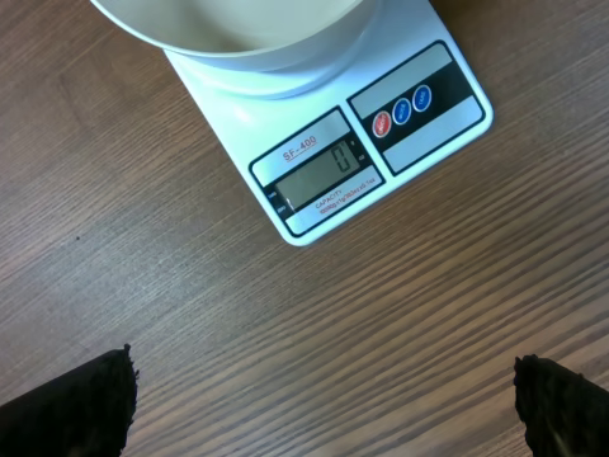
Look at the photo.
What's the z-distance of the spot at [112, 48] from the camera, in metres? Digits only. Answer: 0.295
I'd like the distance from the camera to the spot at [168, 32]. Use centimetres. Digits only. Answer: 21.7
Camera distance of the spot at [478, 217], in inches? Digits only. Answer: 10.3
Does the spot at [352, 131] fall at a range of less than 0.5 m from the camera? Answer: yes
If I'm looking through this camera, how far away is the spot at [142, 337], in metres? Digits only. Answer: 0.297
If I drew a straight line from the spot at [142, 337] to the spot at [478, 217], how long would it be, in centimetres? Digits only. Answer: 24.5
